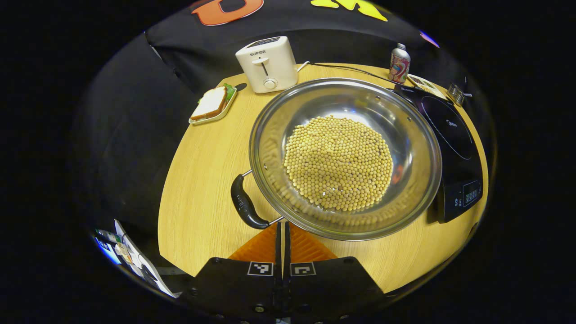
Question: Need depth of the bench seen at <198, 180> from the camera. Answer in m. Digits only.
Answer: 0.25

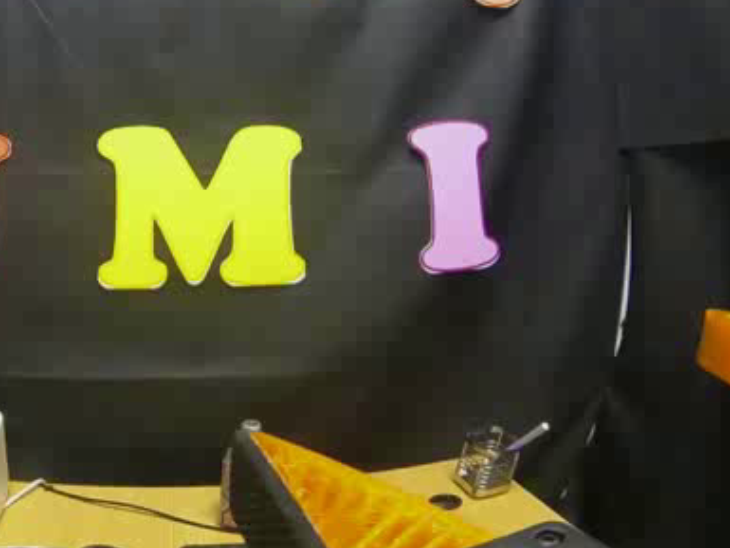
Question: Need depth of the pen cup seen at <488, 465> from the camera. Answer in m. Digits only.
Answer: 0.86

